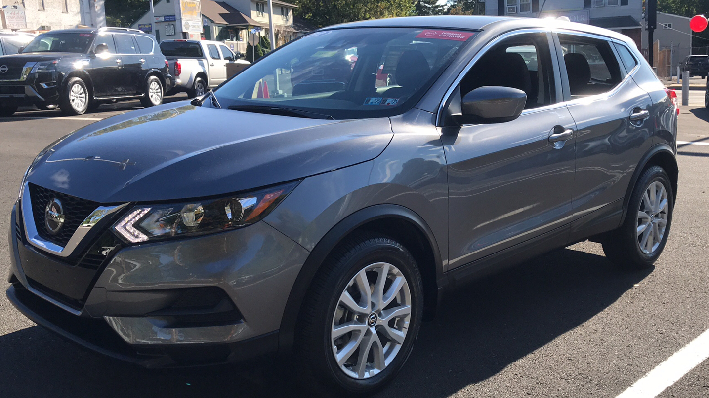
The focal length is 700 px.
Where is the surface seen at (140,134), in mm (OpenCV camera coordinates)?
(-976, -293, 3190)

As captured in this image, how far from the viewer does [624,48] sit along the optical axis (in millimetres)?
4981

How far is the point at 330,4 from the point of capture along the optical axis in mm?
78624

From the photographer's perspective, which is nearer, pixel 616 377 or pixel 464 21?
pixel 616 377

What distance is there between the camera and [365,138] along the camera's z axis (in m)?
3.07

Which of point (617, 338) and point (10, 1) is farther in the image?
point (10, 1)

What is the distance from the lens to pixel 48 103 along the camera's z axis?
15153mm

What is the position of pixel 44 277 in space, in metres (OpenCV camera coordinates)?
(-1.29, 0.33, 2.90)

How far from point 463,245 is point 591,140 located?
50.8 inches

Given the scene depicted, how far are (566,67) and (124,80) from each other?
47.7 ft

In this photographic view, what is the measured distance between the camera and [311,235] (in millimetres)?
2740

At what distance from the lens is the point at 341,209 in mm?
2847

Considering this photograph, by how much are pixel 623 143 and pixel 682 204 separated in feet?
10.2

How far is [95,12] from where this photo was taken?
5375cm

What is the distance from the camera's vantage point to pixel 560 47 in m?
4.27

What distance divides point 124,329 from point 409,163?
1.40 metres

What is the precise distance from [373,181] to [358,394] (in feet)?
3.12

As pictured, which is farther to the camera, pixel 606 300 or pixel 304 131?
pixel 606 300

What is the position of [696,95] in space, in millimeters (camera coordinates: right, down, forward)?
(12625, -3831, 25517)

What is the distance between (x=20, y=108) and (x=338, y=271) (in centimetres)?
1803

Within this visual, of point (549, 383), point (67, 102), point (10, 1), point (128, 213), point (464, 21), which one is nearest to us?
point (128, 213)

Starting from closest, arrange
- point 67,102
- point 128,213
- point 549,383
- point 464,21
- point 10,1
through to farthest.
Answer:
point 128,213 → point 549,383 → point 464,21 → point 67,102 → point 10,1

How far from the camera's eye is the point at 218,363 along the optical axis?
2.63 m
